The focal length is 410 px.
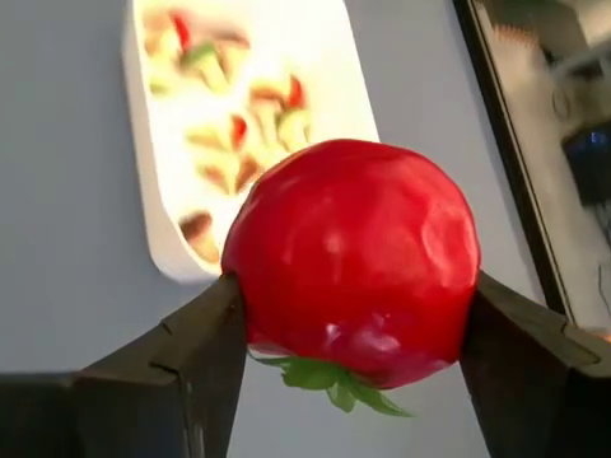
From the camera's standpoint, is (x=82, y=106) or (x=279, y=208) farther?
(x=82, y=106)

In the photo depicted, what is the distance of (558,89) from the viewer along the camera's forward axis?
2.85 m

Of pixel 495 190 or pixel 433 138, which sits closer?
pixel 433 138

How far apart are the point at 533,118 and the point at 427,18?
2.43m

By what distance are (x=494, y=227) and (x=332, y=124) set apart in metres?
0.26

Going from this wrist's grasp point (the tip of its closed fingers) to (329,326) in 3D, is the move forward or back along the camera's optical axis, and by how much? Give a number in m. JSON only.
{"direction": "back", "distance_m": 0.026}

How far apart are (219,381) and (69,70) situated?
248 millimetres

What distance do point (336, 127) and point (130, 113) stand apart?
0.455 ft

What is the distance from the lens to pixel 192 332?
0.239 feet

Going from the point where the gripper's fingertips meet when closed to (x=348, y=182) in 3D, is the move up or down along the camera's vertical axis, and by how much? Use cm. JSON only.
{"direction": "up", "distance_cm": 2.8}

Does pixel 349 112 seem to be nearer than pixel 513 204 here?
Yes

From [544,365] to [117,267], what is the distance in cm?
22.6

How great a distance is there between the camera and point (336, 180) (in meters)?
0.09

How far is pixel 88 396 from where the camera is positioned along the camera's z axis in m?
0.04

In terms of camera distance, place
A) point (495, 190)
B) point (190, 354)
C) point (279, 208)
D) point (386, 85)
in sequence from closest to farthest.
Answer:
point (190, 354), point (279, 208), point (386, 85), point (495, 190)

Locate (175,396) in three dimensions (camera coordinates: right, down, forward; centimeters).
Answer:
(-2.0, 2.5, 6.2)

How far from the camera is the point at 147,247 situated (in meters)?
0.25

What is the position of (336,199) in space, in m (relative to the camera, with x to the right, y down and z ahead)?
(0.007, -0.006, 0.087)

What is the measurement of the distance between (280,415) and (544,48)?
343.2 cm

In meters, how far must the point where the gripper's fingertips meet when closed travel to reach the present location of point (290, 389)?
0.19

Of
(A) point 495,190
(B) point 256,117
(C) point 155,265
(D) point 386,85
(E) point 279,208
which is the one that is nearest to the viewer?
(E) point 279,208

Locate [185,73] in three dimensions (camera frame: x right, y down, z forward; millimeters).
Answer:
(-84, -109, 286)

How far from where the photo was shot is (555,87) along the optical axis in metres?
2.84

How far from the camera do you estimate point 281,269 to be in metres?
0.09

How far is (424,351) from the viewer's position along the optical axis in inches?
3.40

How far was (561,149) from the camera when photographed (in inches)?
103.44

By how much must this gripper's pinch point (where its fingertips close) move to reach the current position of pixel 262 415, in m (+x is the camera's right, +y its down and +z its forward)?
(-0.037, 0.102, 0.155)
